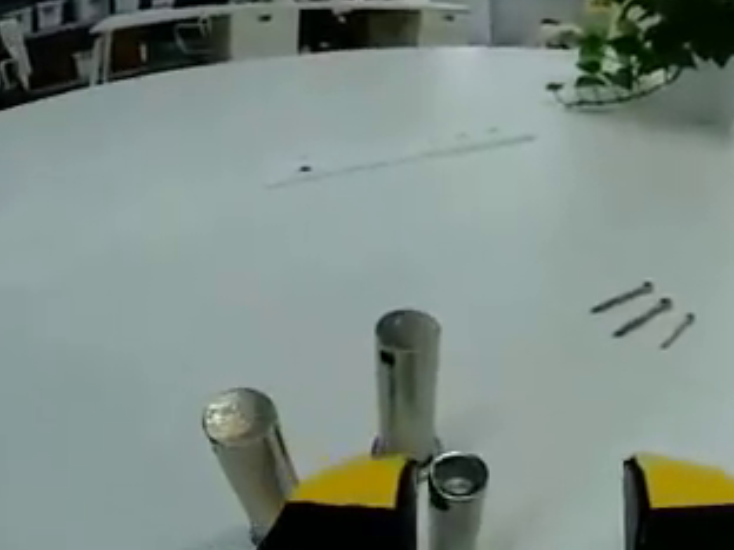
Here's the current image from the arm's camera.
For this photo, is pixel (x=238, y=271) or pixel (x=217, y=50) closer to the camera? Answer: pixel (x=238, y=271)
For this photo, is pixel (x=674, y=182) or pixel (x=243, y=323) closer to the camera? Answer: pixel (x=243, y=323)
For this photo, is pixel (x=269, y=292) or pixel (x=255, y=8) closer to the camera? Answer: pixel (x=269, y=292)
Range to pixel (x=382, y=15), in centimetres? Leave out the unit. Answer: 319.3
